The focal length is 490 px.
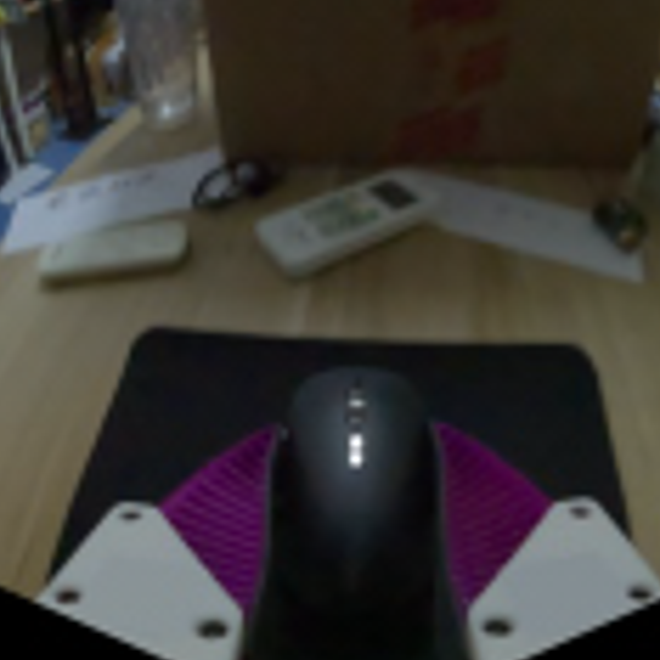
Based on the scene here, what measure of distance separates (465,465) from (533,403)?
130 mm

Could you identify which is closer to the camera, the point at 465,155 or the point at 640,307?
the point at 640,307

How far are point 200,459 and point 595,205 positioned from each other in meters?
0.36

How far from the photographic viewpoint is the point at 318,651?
0.16 m

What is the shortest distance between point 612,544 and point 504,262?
273 millimetres

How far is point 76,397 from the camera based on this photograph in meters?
0.26

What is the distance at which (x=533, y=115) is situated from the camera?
37.4 centimetres

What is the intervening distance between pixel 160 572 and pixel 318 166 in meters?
0.39

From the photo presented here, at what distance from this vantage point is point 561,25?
1.016 feet

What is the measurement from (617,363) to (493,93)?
0.797 feet

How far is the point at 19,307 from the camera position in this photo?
0.30 metres

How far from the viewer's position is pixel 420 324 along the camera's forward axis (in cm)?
29.1

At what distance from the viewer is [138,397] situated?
0.24 meters

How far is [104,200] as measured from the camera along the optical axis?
1.290 feet

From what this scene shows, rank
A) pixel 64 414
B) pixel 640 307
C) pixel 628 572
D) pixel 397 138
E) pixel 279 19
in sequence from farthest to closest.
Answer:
pixel 397 138, pixel 279 19, pixel 640 307, pixel 64 414, pixel 628 572

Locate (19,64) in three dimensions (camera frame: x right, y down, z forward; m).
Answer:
(-1.735, -1.347, 2.003)

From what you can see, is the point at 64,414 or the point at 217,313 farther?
the point at 217,313

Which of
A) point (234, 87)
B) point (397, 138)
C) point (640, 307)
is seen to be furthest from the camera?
point (397, 138)

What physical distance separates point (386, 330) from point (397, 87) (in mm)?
207

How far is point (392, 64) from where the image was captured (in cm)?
34.5

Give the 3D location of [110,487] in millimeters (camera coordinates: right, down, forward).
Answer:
(-103, 79, 209)

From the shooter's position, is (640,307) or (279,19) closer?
(640,307)

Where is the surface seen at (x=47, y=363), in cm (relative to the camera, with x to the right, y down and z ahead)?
(-17.4, 2.8, 27.0)
